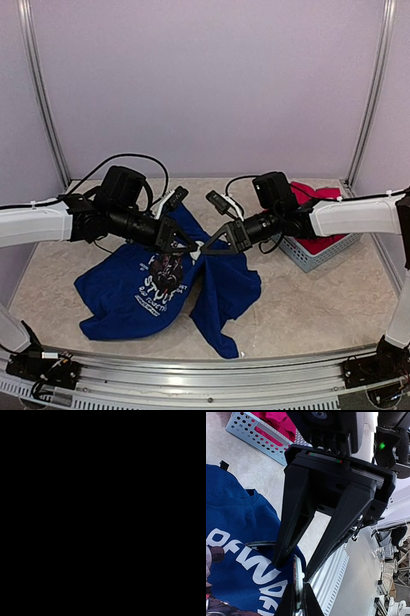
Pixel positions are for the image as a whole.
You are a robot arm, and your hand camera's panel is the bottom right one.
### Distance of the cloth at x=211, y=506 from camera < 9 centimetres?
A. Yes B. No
B.

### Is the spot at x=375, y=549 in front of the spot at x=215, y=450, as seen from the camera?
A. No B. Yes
A.

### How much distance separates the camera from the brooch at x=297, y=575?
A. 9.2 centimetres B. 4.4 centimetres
A.

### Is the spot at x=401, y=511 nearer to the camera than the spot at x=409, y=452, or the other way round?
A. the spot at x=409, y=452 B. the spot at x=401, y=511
A.

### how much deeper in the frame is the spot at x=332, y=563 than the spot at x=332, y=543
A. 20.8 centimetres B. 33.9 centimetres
B.

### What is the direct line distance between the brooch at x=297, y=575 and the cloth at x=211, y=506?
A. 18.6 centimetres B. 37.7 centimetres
A.

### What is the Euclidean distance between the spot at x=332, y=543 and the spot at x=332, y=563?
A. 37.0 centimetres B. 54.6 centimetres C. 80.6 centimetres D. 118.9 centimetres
A.

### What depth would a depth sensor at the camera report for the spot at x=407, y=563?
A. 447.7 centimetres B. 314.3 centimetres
B.

